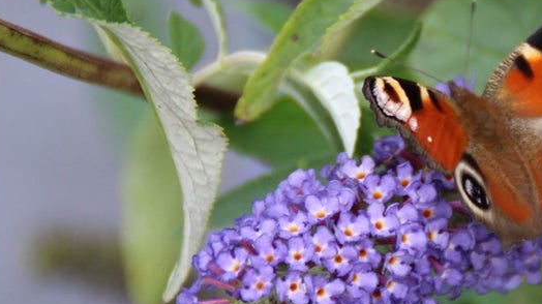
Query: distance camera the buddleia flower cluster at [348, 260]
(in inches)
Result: around 15.2 inches
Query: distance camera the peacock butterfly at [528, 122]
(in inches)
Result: around 16.8 inches
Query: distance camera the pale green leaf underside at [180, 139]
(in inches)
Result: around 15.5 inches
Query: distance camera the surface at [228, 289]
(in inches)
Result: around 15.3 inches
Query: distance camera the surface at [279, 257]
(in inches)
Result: around 15.3 inches
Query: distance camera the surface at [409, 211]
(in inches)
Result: around 15.5 inches
